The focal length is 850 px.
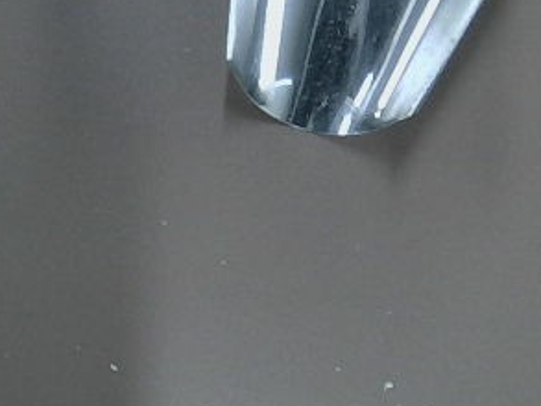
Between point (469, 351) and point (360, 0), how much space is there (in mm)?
134

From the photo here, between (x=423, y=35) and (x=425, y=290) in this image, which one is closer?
(x=423, y=35)

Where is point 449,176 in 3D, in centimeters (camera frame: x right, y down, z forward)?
(6.5, -0.9, 33.0)

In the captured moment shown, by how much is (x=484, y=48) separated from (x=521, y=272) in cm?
8.3

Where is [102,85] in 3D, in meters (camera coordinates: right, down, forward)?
(-0.064, -0.044, 0.324)

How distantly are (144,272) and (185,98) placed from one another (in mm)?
67

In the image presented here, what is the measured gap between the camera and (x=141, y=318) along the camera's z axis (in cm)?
32.3

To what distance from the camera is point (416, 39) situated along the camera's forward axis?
307 mm

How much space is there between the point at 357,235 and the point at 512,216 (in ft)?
0.186

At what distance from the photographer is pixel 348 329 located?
327mm

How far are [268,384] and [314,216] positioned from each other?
0.218 feet

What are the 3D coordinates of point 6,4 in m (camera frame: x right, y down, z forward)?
(-0.100, -0.075, 0.323)

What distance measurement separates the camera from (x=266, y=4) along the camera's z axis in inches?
12.10

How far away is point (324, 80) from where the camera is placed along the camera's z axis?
1.024 feet

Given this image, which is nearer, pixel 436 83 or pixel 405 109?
pixel 405 109

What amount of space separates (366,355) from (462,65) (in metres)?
0.112

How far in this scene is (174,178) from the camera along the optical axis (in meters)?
0.325

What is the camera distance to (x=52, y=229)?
32.2 cm

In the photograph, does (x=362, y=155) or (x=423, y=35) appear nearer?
(x=423, y=35)

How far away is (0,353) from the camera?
0.320 m

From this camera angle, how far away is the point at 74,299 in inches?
12.66
